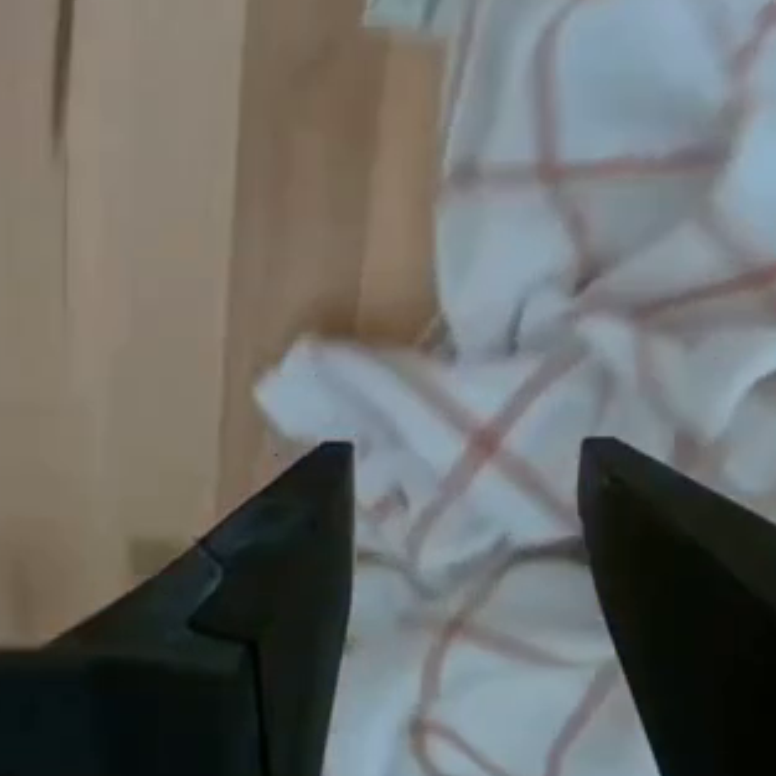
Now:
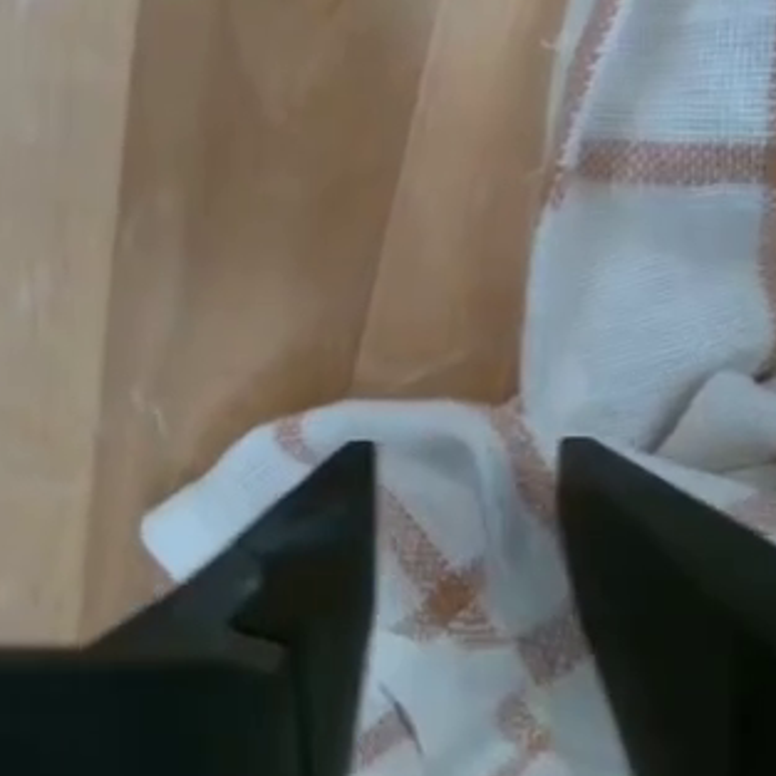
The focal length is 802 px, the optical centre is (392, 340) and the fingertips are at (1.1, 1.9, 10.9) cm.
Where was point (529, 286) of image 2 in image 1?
[436, 250]
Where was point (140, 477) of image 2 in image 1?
[251, 361]
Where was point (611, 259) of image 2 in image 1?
[478, 229]
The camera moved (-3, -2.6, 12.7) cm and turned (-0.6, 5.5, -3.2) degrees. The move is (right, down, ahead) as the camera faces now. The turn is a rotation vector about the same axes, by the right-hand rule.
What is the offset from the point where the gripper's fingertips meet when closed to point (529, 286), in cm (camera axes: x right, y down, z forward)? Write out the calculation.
Match in image 1: (436, 250)
Lens distortion: small
Without the rotation = (436, 250) rotated by (0.6, -5.5, 3.2) degrees = (364, 242)
Shift in x = 364 - 529 = -165 px
Pixels from centre = 364 - 392 = -28 px
Depth = (focal length · move right - pixels from centre · move ahead) / shift = (802 · (-3) - (-28) · 12.7) / (-165) = (-2406 - (-355.6)) / (-165) = -2050.4 / (-165) = 12.4 cm
Right of the camera = (x - centre x) · depth / focal length = (529 - 392) · 12.4 / 802 = 2.1 cm
Down from the camera = (y - centre y) · depth / focal length = (286 - 340) · 12.4 / 802 = -0.8 cm
Offset = (right, down, depth) - fingertips = (2.1, -0.8, 12.4) - (1.1, 1.9, 10.9) = (1.0, -2.7, 1.5) cm
Would closing now pinch that exact spot? no
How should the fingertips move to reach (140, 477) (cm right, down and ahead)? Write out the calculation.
Match in image 1: (251, 361)
Lens distortion: small
Without the rotation = (251, 361) rotated by (0.6, -5.5, 3.2) degrees = (169, 343)
Shift in y = 343 - 477 = -134 px
Pixels from centre = 343 - 340 = 3 px
Depth = (focal length · move down - pixels from centre · move ahead) / shift = (802 · (-2.6) - 3 · 12.7) / (-134) = (-2085.2 - 38.1) / (-134) = -2123.3 / (-134) = 15.8 cm
Right of the camera = (x - centre x) · depth / focal length = (140 - 392) · 15.8 / 802 = -5.0 cm
Down from the camera = (y - centre y) · depth / focal length = (477 - 340) · 15.8 / 802 = 2.7 cm
Offset = (right, down, depth) - fingertips = (-5.0, 2.7, 15.8) - (1.1, 1.9, 10.9) = (-6.1, 0.8, 4.9) cm
Would closing now pinch that exact spot? no
